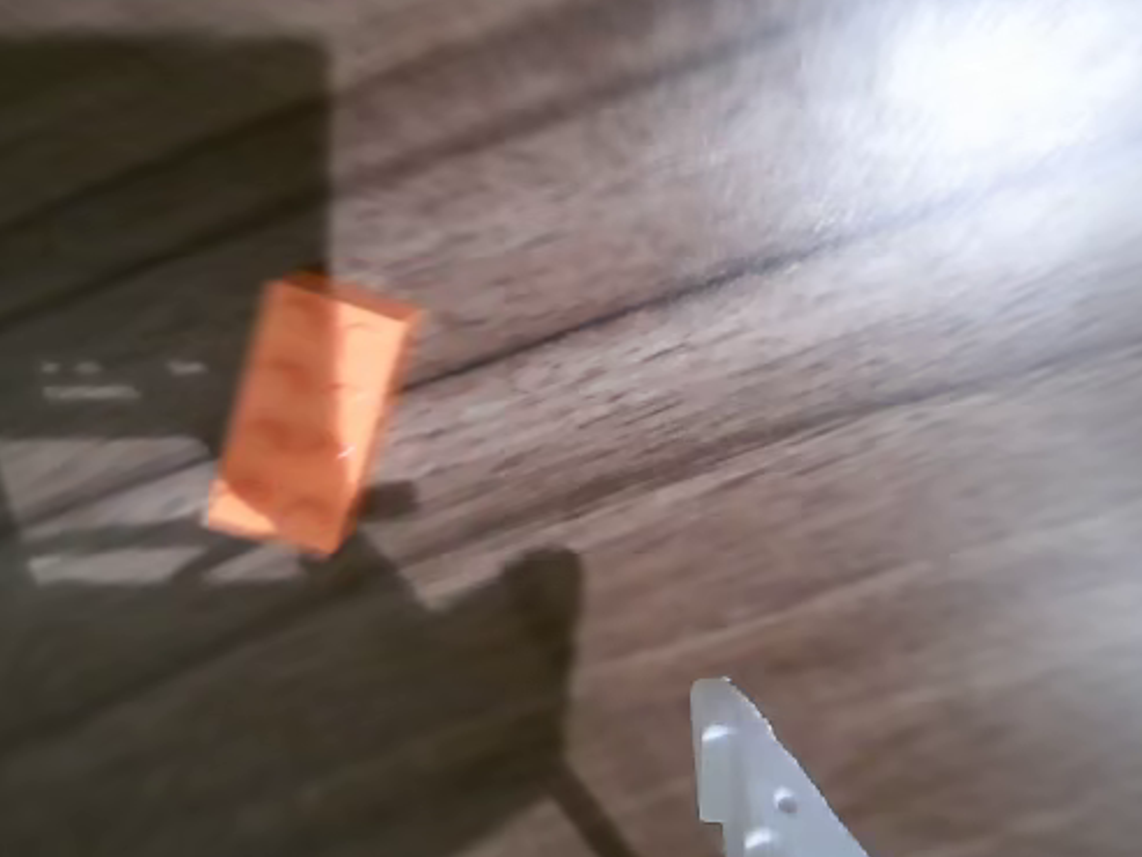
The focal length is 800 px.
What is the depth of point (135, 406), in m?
0.112
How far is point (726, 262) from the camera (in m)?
0.107
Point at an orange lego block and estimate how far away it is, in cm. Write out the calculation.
Pixel: (325, 362)
Opposite edges: (272, 538), (347, 288)
Span in the image = sqrt((347 - 272)**2 + (538 - 288)**2) = 261 px
True span ~ 3.4 cm
Depth = focal length * true span / span in the image = 800 * 3.4 / 261 = 10.4 cm
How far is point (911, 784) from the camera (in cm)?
13.0
